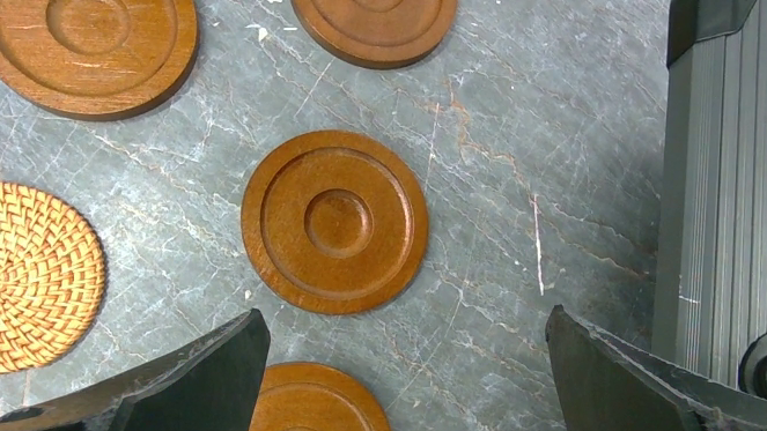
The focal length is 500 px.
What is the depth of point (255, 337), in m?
0.137
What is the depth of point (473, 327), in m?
0.318
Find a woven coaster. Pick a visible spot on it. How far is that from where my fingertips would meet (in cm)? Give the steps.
Where the fingertips would meet: at (406, 321), depth ~ 15.0 cm
Woven coaster: at (14, 258), depth ~ 25.1 cm
Forward = object depth - fingertip depth = 25.1 - 15.0 = 10.1 cm
Right of the fingertips ~ -19.9 cm
Down from the fingertips ~ -2.0 cm
Total distance = sqrt(forward**2 + right**2 + down**2) = sqrt(10.1**2 + (-19.9)**2 + (-2.0)**2) = 22.4 cm
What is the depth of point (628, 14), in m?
0.380
